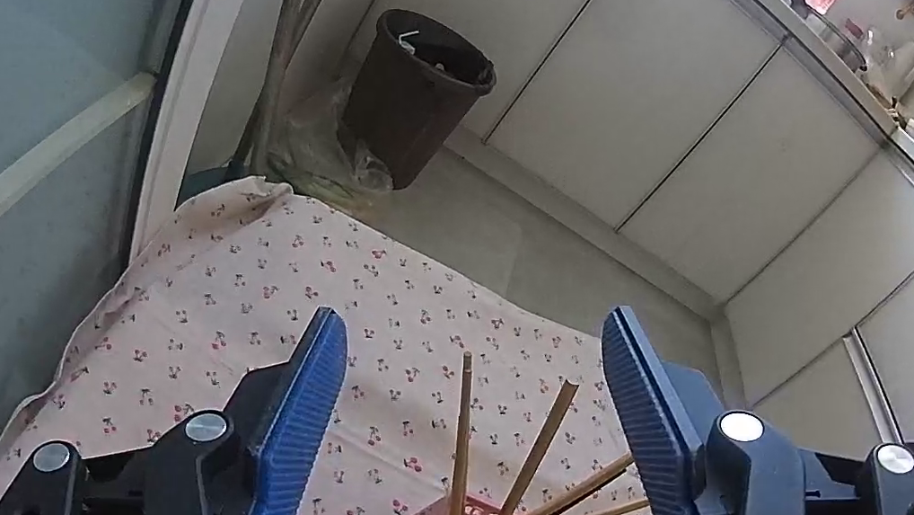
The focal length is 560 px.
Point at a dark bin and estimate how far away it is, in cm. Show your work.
Location: (410, 97)
Endpoints: (364, 61), (451, 130)
Apparent size = sqrt((451 - 364)^2 + (130 - 61)^2) = 111 px
Physical size: about 21.0 cm
Depth = focal length * physical size / apparent size = 560 * 21.0 / 111 = 105.9 cm
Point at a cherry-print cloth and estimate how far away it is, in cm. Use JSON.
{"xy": [220, 296], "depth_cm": 44.5}
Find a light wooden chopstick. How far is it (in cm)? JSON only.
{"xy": [460, 470], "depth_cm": 28.8}
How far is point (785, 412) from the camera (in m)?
0.980
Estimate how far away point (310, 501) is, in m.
0.352
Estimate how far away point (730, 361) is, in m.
1.274
